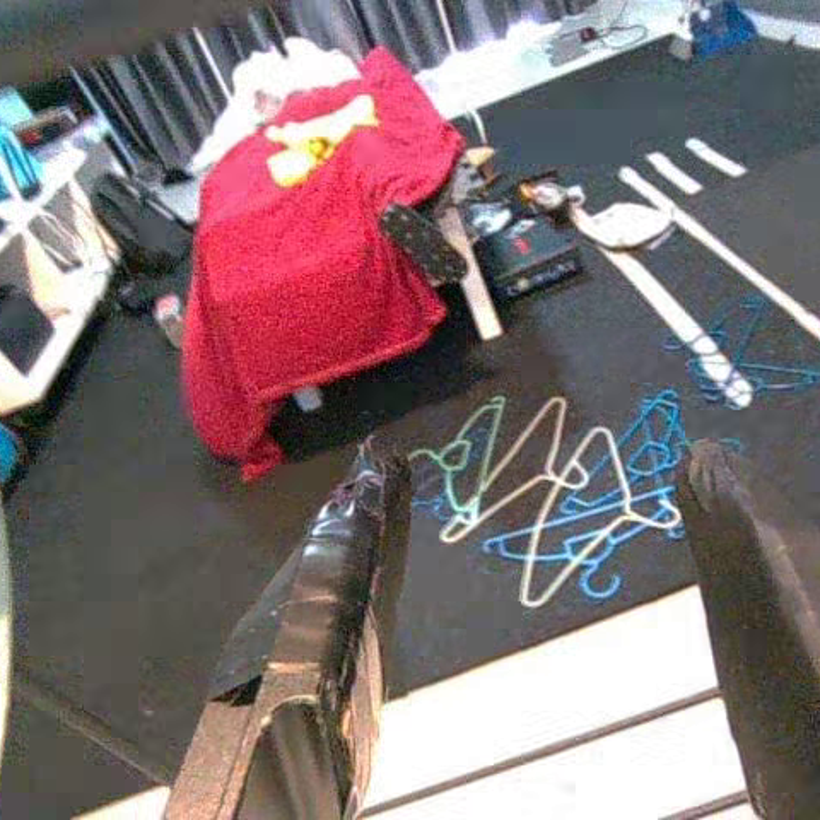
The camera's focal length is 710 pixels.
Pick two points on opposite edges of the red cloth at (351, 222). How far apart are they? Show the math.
True size ≈ 68.5 cm
Opposite edges: (182, 363), (458, 134)
Apparent size = √((458 − 182)² + (363 − 134)²) = 359 px
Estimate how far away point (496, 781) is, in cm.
84.0
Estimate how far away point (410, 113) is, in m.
1.410
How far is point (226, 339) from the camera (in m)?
1.239
